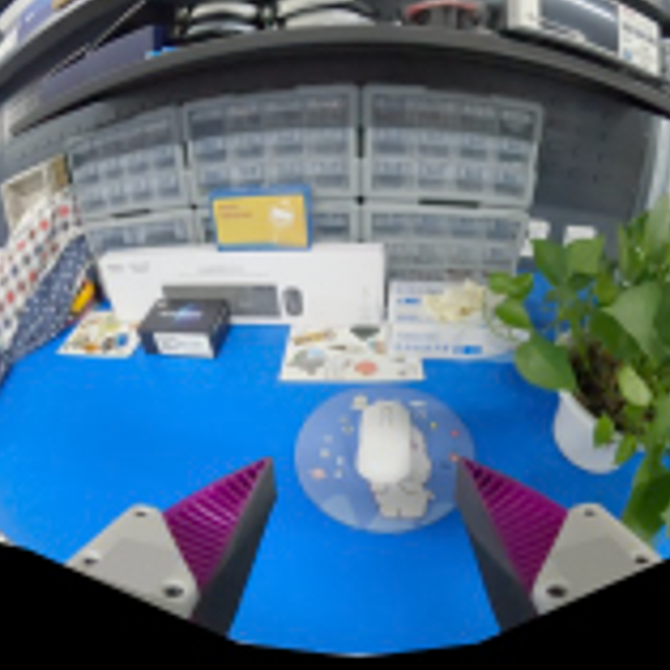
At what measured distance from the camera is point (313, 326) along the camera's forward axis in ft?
2.069

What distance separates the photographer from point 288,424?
47.1 centimetres

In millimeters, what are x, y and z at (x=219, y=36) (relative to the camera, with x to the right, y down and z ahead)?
(-174, -419, 380)

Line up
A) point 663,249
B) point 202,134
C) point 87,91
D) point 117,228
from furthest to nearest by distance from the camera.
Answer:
point 117,228 → point 202,134 → point 87,91 → point 663,249

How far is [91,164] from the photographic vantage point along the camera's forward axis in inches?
21.49

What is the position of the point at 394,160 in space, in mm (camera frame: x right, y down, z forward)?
(88, -264, 516)

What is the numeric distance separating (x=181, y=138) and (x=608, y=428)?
0.699m

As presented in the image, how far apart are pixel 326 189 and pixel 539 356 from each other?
1.316 ft

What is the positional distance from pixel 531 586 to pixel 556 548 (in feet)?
0.060

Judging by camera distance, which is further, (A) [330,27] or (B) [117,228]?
(B) [117,228]

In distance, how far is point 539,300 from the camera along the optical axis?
66.9 centimetres

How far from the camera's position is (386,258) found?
2.032ft

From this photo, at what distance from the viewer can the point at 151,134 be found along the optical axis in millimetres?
508

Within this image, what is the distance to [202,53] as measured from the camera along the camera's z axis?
31.5cm

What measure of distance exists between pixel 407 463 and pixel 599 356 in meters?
0.263

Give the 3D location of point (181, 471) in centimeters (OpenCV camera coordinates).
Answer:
(-19.2, 16.9, 41.3)

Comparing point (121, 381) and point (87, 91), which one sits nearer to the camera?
point (87, 91)

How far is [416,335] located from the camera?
1.740ft

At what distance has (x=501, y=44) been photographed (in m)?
0.277

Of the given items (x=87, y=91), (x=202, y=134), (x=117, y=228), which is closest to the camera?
(x=87, y=91)

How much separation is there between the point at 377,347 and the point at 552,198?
1.646 feet

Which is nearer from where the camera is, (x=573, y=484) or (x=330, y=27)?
(x=330, y=27)

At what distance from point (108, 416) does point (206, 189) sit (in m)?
0.397
